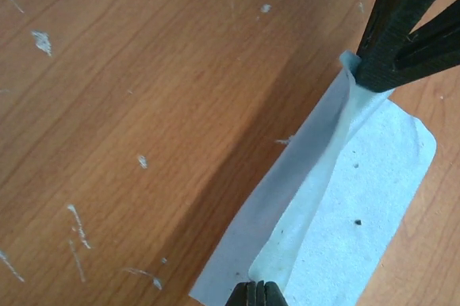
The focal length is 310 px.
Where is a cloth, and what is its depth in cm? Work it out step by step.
Position in the image: (312, 231)
Opposite edges: (267, 173), (387, 244)
Size in pixels = √((387 − 267)² + (244 − 173)²) = 139 px
Actual size ≈ 7.1 cm
Distance from the camera = focal length × actual size ÷ size in pixels = 310 × 7.1 ÷ 139 = 15.8 cm
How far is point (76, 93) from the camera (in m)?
0.139
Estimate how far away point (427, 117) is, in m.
0.172
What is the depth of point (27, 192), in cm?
12.9
